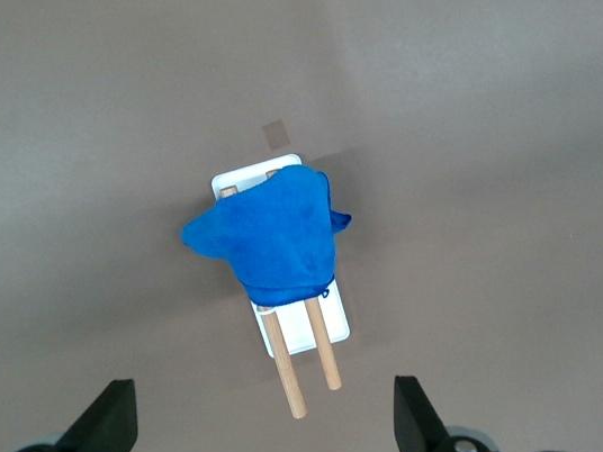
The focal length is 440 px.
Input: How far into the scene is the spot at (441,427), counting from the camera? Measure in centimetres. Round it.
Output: About 12cm.
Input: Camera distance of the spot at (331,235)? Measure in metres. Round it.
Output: About 0.43m.
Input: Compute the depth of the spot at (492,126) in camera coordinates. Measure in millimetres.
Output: About 506mm.
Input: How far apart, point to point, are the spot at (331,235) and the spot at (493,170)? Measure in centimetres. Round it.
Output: About 23cm.
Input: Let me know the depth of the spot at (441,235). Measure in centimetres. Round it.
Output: About 53cm.
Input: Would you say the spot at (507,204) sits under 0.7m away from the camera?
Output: Yep.
